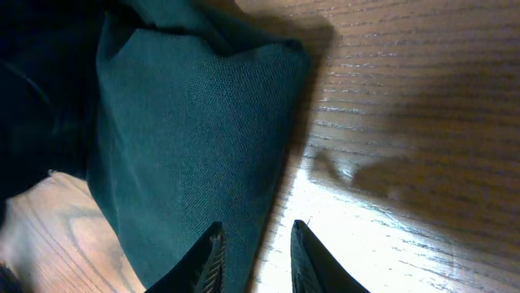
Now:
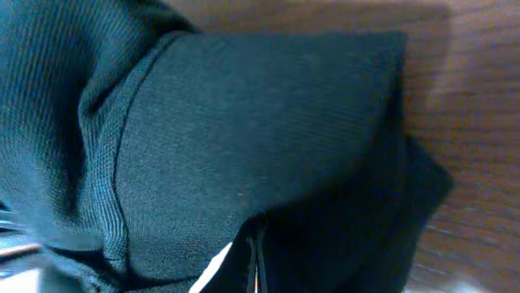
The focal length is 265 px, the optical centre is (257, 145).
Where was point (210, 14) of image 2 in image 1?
out of view
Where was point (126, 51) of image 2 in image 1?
out of view
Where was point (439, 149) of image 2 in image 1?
[334, 52]
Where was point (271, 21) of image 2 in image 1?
out of view
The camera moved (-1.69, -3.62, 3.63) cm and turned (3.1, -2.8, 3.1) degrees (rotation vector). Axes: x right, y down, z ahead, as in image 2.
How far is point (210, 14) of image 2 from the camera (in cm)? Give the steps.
Same point in image 1: out of view, so can't triangulate
Depth by eye ≈ 12.3 cm
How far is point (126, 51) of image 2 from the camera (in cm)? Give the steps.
Same point in image 1: out of view, so can't triangulate
Depth by eye ≈ 9.2 cm
